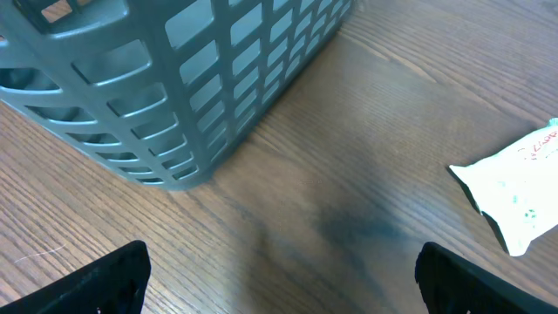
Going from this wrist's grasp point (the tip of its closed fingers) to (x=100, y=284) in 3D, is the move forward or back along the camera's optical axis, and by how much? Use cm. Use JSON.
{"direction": "back", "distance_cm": 2.0}

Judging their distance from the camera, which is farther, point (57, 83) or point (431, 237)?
point (431, 237)

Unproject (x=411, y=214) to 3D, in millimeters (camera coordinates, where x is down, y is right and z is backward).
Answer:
(49, 113, -246)

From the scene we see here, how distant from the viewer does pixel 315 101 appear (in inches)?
11.78

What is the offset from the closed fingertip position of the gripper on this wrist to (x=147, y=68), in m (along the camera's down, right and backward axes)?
(-0.067, -0.048, -0.009)

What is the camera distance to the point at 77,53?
0.088m

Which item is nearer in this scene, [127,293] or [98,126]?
[127,293]

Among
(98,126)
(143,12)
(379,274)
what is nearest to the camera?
(143,12)

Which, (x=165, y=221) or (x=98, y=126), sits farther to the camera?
(x=165, y=221)

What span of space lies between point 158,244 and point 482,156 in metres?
0.310

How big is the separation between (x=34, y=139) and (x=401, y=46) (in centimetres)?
40.7

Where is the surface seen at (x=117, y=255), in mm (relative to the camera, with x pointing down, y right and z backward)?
(29, -49, -85)

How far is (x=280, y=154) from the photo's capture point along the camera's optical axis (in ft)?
0.877

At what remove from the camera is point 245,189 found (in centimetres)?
25.0

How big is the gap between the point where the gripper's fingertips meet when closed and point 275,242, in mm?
139

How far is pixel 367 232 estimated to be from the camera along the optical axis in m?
0.237

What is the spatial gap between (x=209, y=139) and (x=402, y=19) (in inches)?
12.84

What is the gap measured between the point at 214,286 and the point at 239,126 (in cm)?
12.5

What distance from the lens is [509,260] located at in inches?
9.10

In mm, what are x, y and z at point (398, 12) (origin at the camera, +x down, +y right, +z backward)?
(-196, 158, -380)

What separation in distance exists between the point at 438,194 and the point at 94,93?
26.7cm

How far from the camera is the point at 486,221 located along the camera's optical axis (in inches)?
9.69

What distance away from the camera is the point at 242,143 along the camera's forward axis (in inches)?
10.66

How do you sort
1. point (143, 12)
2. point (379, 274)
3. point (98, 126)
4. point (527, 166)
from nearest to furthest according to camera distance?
point (143, 12) → point (98, 126) → point (379, 274) → point (527, 166)

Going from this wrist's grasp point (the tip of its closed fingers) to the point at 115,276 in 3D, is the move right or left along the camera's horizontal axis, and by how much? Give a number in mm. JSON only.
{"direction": "left", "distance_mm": 48}

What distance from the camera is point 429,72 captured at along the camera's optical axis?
329 millimetres

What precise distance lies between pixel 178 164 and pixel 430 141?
23.8 centimetres
